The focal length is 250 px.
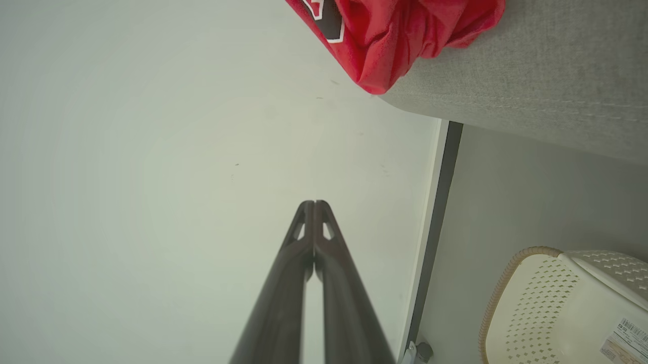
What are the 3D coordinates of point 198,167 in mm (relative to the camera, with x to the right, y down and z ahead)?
(-300, -83, 582)

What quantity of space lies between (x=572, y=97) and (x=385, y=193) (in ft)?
1.82

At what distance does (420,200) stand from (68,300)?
3.469 feet

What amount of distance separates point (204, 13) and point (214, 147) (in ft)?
0.86

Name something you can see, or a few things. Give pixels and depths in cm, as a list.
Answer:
- clothing [400,35]: 15.0 cm
- seat [537,86]: 12.9 cm
- basket [561,303]: 38.4 cm

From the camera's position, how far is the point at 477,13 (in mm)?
131

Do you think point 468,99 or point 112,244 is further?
point 112,244

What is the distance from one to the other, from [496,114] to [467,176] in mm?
519

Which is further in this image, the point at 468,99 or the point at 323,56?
the point at 323,56

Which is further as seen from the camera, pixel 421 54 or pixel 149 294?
pixel 149 294

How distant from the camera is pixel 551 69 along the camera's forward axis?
0.12 meters

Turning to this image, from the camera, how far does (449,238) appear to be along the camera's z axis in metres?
0.72

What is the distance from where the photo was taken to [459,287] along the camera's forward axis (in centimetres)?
69.6

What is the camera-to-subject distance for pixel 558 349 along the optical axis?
41.5 cm

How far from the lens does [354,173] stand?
2.080ft

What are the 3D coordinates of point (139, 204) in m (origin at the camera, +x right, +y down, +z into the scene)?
(-0.452, 0.004, 0.595)

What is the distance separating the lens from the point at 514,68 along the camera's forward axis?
5.39 inches

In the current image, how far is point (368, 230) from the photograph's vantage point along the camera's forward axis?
0.71 meters
